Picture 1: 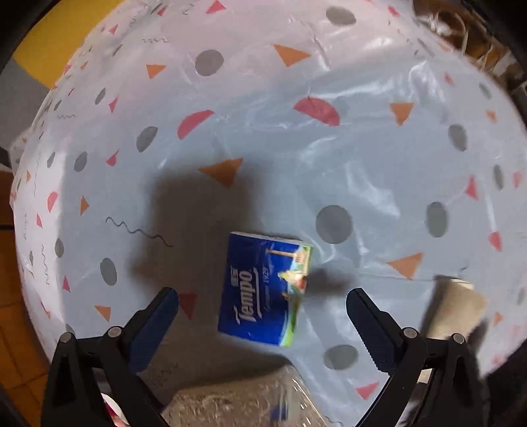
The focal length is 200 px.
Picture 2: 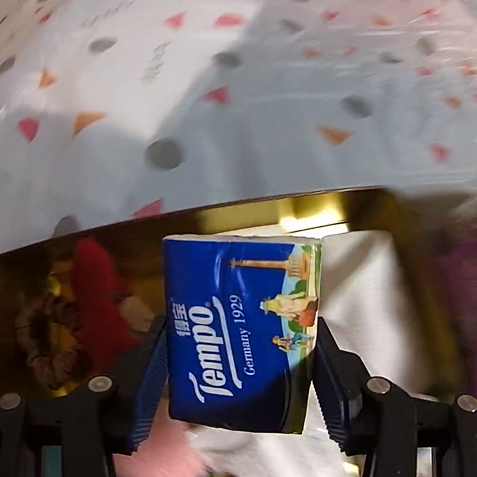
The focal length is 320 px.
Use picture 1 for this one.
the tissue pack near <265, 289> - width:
2.0 inches
